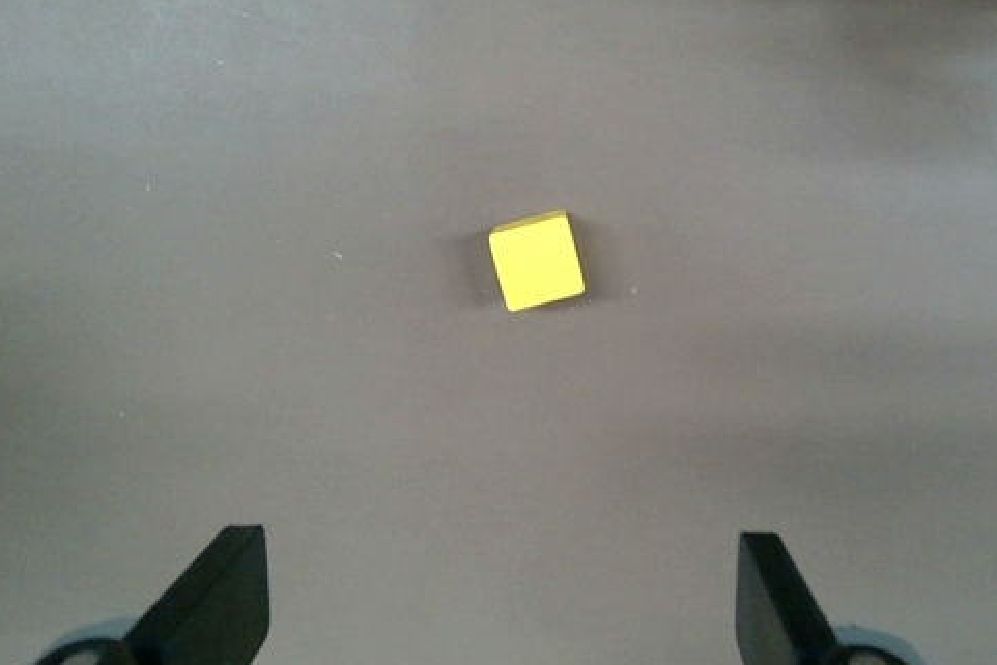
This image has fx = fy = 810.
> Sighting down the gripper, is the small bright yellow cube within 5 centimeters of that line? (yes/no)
Yes.
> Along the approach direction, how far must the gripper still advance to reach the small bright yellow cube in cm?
About 32.4 centimeters.
